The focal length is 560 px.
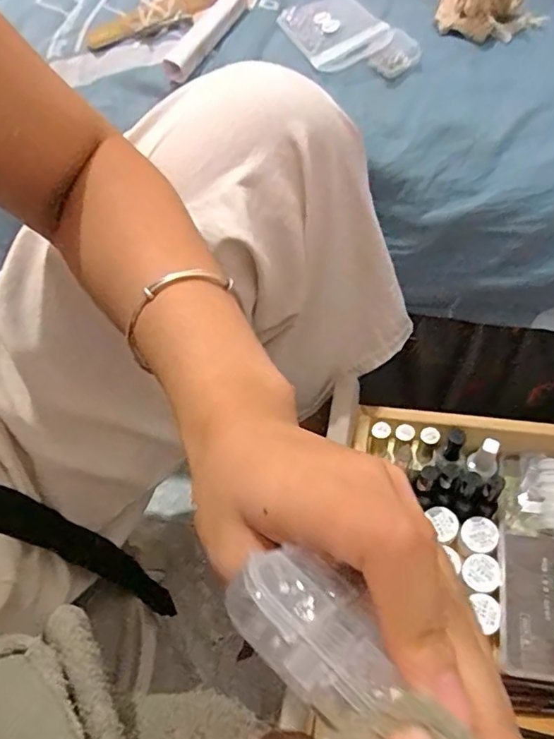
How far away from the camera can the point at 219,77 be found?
15.00 inches

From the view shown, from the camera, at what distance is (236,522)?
168 mm

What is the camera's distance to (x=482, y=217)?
1.447ft

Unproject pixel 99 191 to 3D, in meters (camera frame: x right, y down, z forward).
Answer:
(-0.087, -0.087, 0.301)

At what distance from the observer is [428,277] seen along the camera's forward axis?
0.498 m

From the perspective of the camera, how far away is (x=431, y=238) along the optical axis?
468 millimetres

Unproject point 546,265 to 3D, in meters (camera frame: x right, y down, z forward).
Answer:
(0.220, -0.084, 0.449)

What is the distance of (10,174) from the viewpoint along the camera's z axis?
0.960 feet

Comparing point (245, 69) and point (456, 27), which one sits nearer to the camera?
point (245, 69)

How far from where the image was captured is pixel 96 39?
522 mm

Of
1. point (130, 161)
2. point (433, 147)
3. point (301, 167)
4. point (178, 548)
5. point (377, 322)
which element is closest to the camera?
point (130, 161)

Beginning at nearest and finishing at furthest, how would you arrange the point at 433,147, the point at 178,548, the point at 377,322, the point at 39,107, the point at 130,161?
the point at 39,107, the point at 130,161, the point at 433,147, the point at 377,322, the point at 178,548

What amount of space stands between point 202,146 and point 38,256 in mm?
132

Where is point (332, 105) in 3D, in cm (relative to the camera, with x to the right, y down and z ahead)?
(3.8, -17.1, 38.7)

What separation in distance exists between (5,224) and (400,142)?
35.8 centimetres

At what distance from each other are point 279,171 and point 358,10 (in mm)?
239

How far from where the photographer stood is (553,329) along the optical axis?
0.493 m

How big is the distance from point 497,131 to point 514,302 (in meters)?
0.137

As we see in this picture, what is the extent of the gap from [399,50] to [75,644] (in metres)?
0.487

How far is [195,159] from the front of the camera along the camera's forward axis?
37.3cm

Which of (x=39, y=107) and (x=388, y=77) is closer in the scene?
(x=39, y=107)

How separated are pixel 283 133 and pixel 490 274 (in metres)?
0.216

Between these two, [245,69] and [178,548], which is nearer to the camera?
[245,69]
